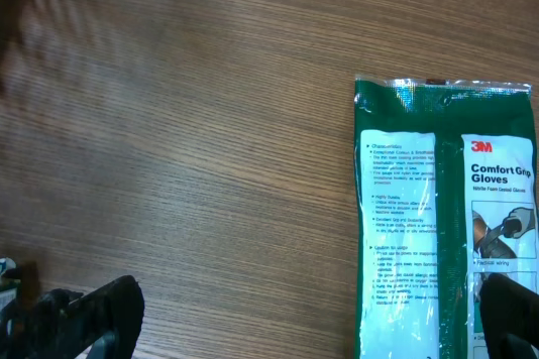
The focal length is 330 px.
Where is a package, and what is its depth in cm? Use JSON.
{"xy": [446, 156], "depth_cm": 22.9}
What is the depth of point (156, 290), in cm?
22.1
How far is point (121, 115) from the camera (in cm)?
23.4
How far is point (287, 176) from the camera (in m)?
0.23
